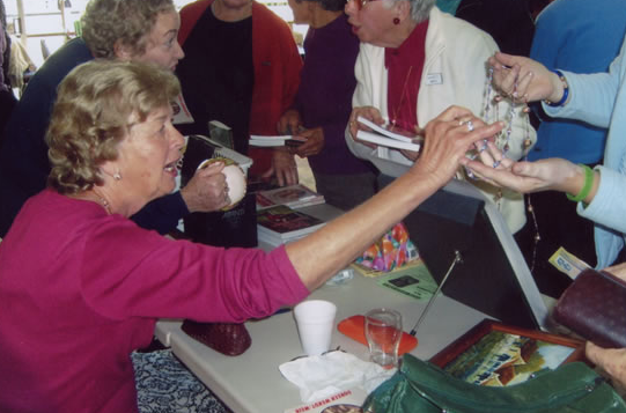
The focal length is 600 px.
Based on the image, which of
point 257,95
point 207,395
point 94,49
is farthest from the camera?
point 257,95

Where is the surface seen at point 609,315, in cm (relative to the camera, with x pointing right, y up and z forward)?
(52, -19, 107)

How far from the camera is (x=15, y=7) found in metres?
6.10

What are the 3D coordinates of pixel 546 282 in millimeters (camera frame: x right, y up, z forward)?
(944, -309, 2432)

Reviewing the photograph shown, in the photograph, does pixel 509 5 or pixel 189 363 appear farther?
pixel 509 5

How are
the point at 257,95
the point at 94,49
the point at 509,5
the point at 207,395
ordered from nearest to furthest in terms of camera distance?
the point at 207,395 → the point at 94,49 → the point at 509,5 → the point at 257,95

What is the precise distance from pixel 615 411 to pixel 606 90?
115cm

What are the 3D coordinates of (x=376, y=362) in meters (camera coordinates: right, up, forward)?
(0.15, -0.38, 1.46)

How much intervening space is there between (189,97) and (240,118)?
0.33 metres

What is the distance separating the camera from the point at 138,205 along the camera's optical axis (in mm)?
1549

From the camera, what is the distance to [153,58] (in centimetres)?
218

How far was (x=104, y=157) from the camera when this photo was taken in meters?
1.41

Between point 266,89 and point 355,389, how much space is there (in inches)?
92.0

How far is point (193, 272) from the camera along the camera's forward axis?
1.21m

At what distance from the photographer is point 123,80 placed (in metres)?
1.42

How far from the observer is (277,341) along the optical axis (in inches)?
62.0

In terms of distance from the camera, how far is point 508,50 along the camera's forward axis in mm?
2874

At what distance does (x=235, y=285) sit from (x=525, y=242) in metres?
1.84

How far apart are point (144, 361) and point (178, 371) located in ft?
0.41

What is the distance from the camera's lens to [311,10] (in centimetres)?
288

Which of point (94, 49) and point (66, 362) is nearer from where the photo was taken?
point (66, 362)

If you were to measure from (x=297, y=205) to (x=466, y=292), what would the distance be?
107cm

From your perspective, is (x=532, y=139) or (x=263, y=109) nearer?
(x=532, y=139)
